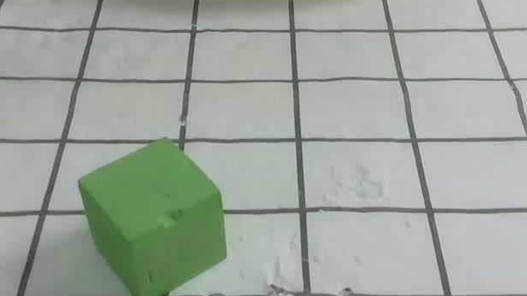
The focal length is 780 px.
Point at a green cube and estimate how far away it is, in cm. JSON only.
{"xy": [154, 219], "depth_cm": 24.0}
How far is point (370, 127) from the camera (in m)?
0.33
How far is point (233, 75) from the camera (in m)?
0.35
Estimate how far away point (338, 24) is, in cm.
38.2
